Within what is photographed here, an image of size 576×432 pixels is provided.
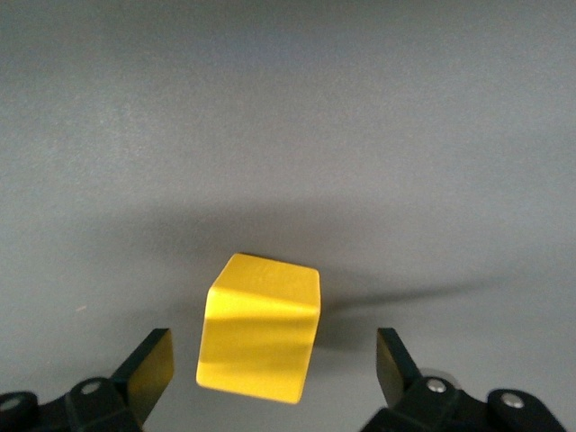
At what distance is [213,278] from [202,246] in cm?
2.0

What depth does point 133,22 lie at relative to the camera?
0.173 metres

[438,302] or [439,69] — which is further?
[438,302]

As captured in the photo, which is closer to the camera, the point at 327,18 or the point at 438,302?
the point at 327,18

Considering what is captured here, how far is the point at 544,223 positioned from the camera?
182mm

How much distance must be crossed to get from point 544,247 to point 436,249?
57 mm

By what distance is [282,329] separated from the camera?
146 mm

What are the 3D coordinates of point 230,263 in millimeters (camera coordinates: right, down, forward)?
(-30, 23, 177)

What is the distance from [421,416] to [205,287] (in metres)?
0.139

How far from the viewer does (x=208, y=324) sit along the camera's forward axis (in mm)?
146

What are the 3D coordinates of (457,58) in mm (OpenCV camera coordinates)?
(81, -77, 168)

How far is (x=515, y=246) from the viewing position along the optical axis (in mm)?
185

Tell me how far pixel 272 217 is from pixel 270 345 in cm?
6.8

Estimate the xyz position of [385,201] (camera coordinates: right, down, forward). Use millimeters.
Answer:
(50, -9, 184)

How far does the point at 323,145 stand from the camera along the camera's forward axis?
0.180 m

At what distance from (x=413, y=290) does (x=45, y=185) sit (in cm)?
21.3

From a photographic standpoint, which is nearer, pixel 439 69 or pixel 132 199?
pixel 439 69

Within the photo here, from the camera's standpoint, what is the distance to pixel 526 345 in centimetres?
19.6

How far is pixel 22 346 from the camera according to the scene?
0.215 meters

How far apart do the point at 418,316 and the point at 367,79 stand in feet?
0.430

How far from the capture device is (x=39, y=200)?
0.194 m
